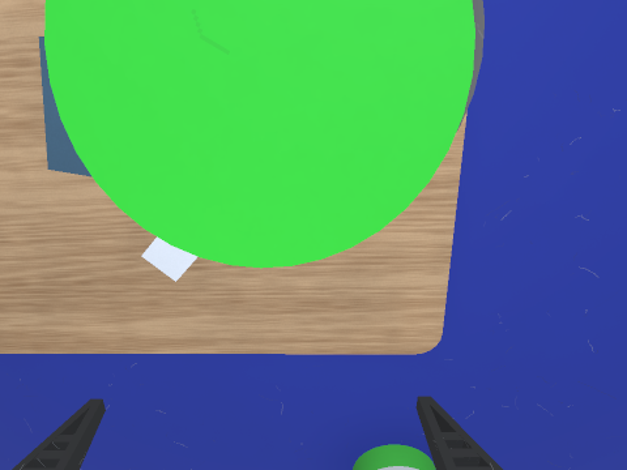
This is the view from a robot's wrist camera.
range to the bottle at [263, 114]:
0.031 metres
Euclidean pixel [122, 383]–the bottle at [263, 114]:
0.265 metres
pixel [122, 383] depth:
0.250 metres
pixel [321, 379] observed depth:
0.247 metres
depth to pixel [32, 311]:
0.228 metres
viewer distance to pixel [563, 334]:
0.234 metres
